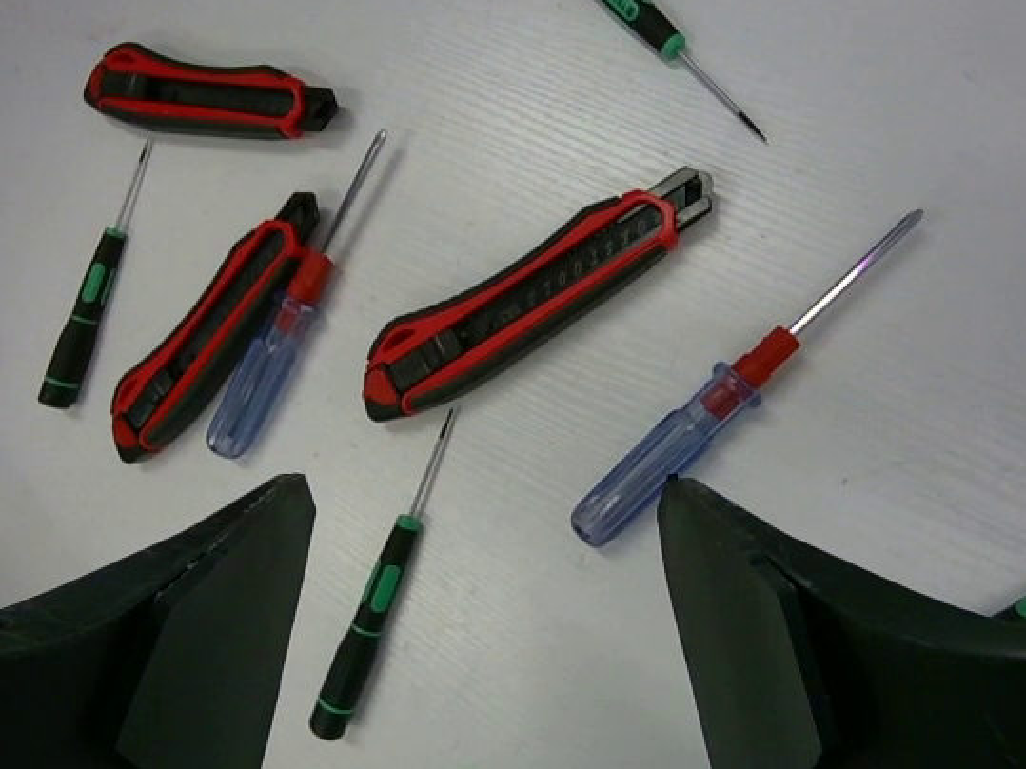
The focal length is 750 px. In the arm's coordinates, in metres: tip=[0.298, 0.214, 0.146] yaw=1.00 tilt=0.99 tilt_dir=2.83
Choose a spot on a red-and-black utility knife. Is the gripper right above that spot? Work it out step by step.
Red-and-black utility knife: pixel (535, 295)
Spot straight below the gripper: (622, 474)
Error right in the image ~ -0.032 m
Error up in the image ~ 0.068 m
Image right, in the arm's axes = (cos(yaw), sin(yaw)) = (cos(1.00), sin(1.00)) = (0.540, 0.841)
Image up, in the arm's axes = (-sin(yaw), cos(yaw)) = (-0.841, 0.540)
Move = error right * image right + error up * image up = -0.032 * (0.540, 0.841) + 0.068 * (-0.841, 0.540) = (-0.074, 0.010) m
Target = tip + move = (0.298, 0.214) + (-0.074, 0.010) = (0.224, 0.224) m
Distance to move = sqrt((-0.074)**2 + 0.010**2) = 0.075 m
Lined up (within 0.02 m)? 0.075 >= 0.02, so no
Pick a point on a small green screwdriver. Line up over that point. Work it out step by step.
Small green screwdriver: pixel (84, 305)
Spot straight below the gripper: (622, 474)
Error right in the image ~ -0.275 m
Error up in the image ~ 0.085 m
Image right, in the arm's axes = (cos(yaw), sin(yaw)) = (cos(1.00), sin(1.00)) = (0.540, 0.841)
Image up, in the arm's axes = (-sin(yaw), cos(yaw)) = (-0.841, 0.540)
Move = error right * image right + error up * image up = -0.275 * (0.540, 0.841) + 0.085 * (-0.841, 0.540) = (-0.220, -0.185) m
Target = tip + move = (0.298, 0.214) + (-0.220, -0.185) = (0.078, 0.029) m
Distance to move = sqrt((-0.220)**2 + (-0.185)**2) = 0.287 m
Lined up before the move (within 0.02 m)? 0.287 >= 0.02, so no
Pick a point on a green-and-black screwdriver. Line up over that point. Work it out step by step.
Green-and-black screwdriver: pixel (377, 610)
Spot straight below the gripper: (622, 474)
Error right in the image ~ -0.103 m
Error up in the image ~ -0.056 m
Image right, in the arm's axes = (cos(yaw), sin(yaw)) = (cos(1.00), sin(1.00)) = (0.540, 0.841)
Image up, in the arm's axes = (-sin(yaw), cos(yaw)) = (-0.841, 0.540)
Move = error right * image right + error up * image up = -0.103 * (0.540, 0.841) + (-0.056) * (-0.841, 0.540) = (-0.009, -0.117) m
Target = tip + move = (0.298, 0.214) + (-0.009, -0.117) = (0.289, 0.097) m
Distance to move = sqrt((-0.009)**2 + (-0.117)**2) = 0.117 m
Lined up before the move (within 0.02 m)? 0.117 >= 0.02, so no
